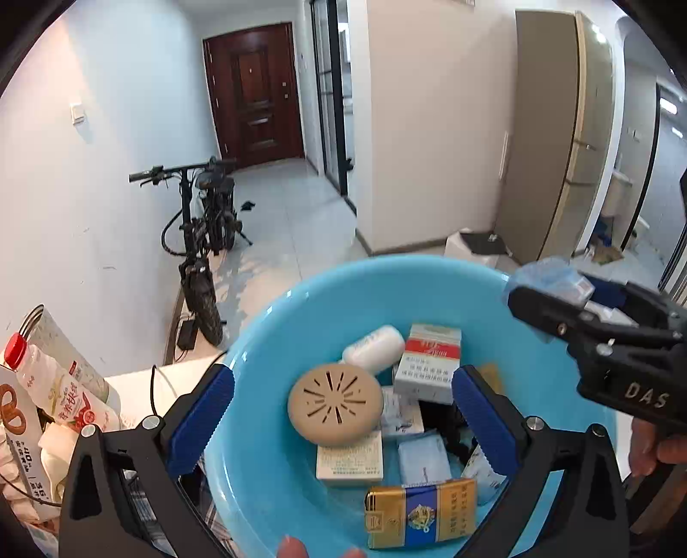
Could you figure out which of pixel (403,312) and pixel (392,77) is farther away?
Pixel (392,77).
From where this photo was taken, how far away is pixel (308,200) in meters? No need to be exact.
2.4 metres.
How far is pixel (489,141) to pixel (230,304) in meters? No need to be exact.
1.8 metres.
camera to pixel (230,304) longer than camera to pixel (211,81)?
No.
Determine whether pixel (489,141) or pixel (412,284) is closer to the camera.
Pixel (412,284).
